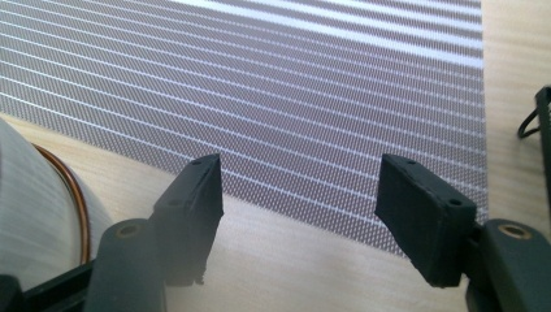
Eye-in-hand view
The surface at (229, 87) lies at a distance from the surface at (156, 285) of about 163 mm.
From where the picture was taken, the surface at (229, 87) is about 198 mm away.
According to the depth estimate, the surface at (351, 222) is 147 mm from the camera.
